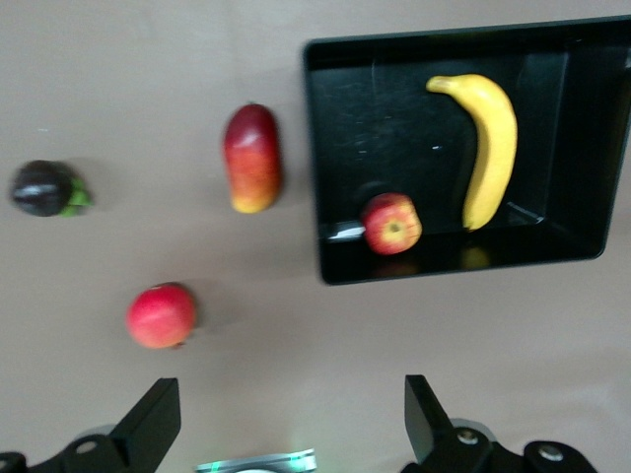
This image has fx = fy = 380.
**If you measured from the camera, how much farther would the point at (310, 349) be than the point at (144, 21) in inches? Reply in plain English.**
Seen from the camera, the point at (310, 349) lies further off than the point at (144, 21) by about 6.5 inches.

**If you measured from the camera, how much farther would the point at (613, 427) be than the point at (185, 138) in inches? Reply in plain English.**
Seen from the camera, the point at (613, 427) lies further off than the point at (185, 138) by about 8.5 inches.

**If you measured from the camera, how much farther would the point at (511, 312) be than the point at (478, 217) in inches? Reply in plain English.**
Seen from the camera, the point at (511, 312) lies further off than the point at (478, 217) by about 3.7 inches.

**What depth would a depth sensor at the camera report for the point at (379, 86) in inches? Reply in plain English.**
The estimated depth of the point at (379, 86) from the camera is 17.2 inches.

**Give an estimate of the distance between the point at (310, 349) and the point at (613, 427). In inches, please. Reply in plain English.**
As the crow flies, the point at (310, 349) to the point at (613, 427) is 22.0 inches.

